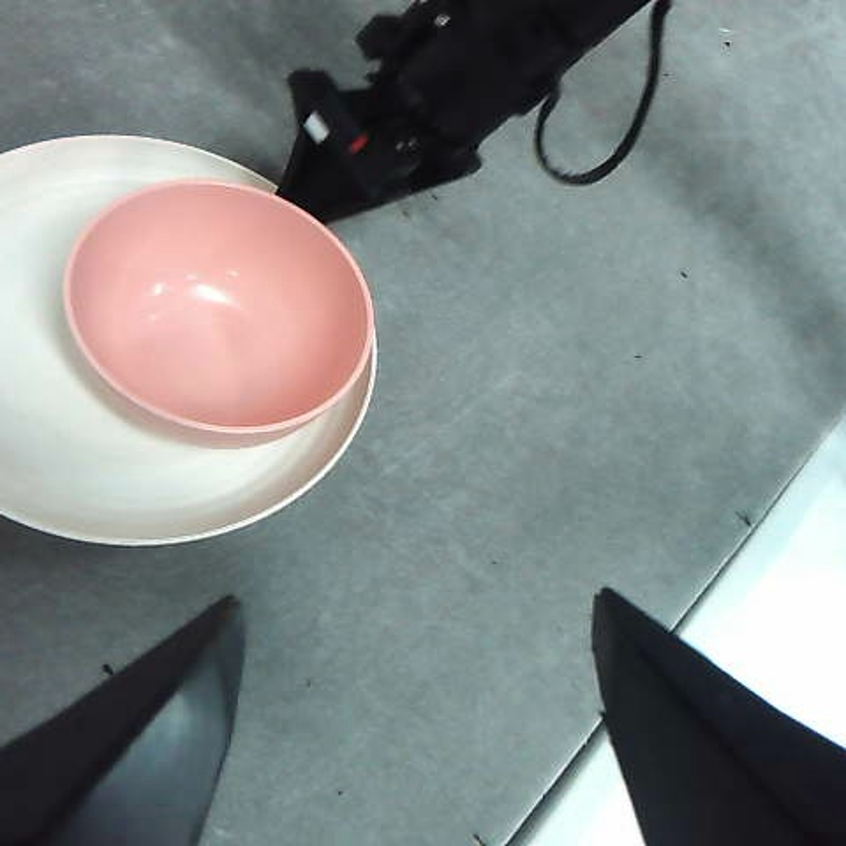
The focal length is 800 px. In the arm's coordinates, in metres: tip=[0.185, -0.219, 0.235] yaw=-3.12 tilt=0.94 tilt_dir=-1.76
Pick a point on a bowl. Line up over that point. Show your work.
Bowl: at (219, 307)
Going straight down, the gripper lands at: (263, 797)
Offset right in the image ≈ -0.044 m
Offset up in the image ≈ 0.199 m
Image right, in the arm's axes = (cos(yaw), sin(yaw)) = (cos(-3.12), sin(-3.12)) = (-1.000, -0.022)
Image up, in the arm's axes = (-sin(yaw), cos(yaw)) = (0.022, -1.000)
Move = offset right × image right + offset up × image up = -0.044 × (-1.000, -0.022) + 0.199 × (0.022, -1.000) = (0.048, -0.198) m
New position = tip + move = (0.185, -0.219) + (0.048, -0.198) = (0.233, -0.417) m
Distance to move = √(0.048² + (-0.198)²) = 0.204 m
Already lined up (within 0.02 m)? 0.204 ≥ 0.02, so no
